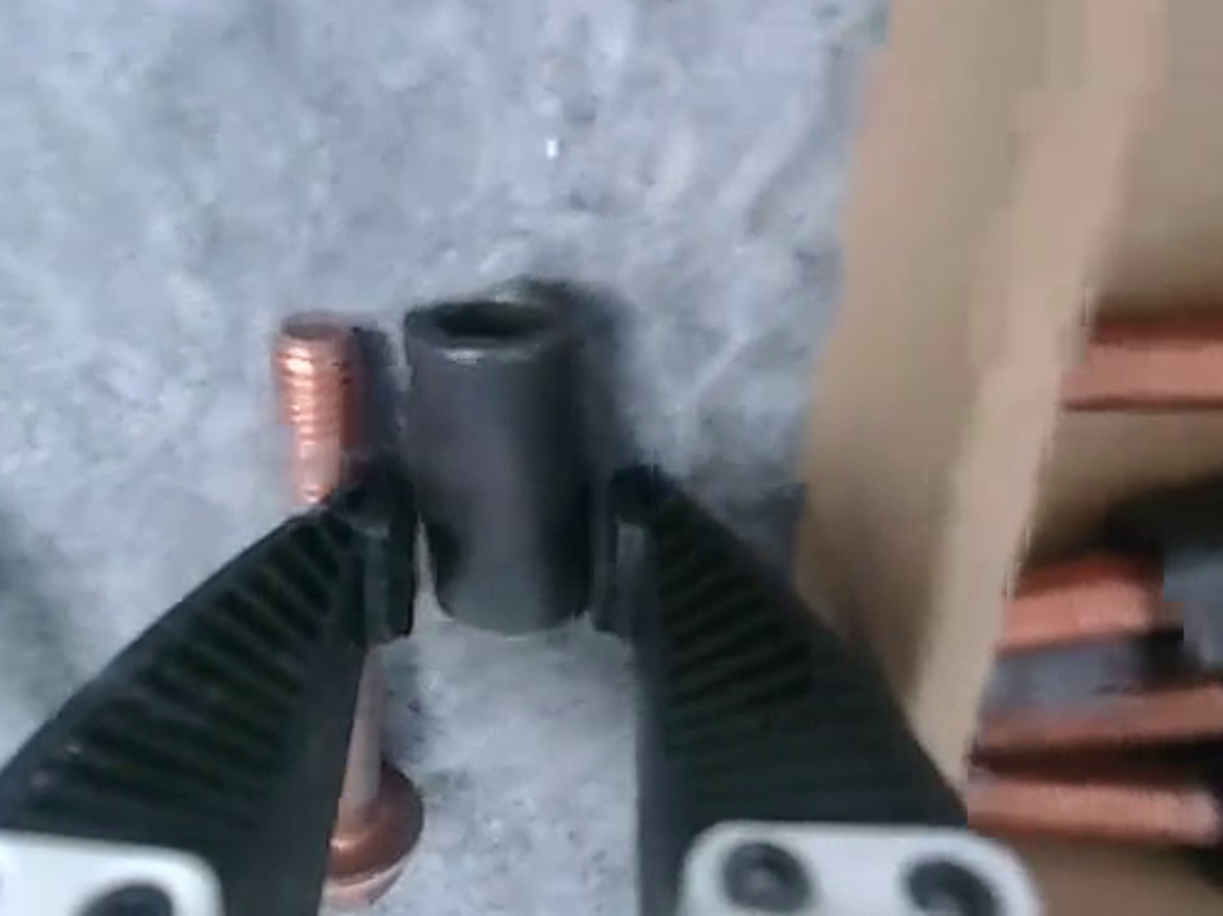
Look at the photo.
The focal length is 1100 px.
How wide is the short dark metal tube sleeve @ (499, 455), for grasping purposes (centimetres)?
approx. 1.8 cm
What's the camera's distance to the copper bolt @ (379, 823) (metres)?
approx. 0.137 m
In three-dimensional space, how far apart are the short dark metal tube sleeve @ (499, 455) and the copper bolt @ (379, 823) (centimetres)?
approx. 5.9 cm
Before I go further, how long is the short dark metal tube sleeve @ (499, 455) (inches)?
approx. 1.4 in
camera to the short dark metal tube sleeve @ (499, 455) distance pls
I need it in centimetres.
approx. 10.9 cm
